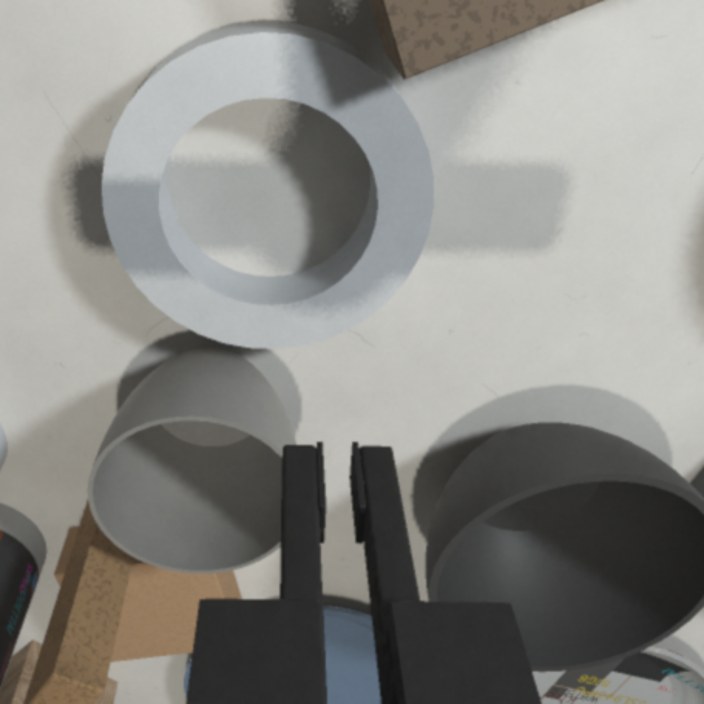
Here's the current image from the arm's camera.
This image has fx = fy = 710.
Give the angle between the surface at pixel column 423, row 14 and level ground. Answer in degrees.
approximately 0°
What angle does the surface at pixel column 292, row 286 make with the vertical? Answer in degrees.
approximately 0°
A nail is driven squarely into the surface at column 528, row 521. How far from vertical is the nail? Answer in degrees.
approximately 0°
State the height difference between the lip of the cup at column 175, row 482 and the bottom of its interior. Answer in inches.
approximately 2.4 inches
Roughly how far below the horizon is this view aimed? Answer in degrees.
approximately 56°
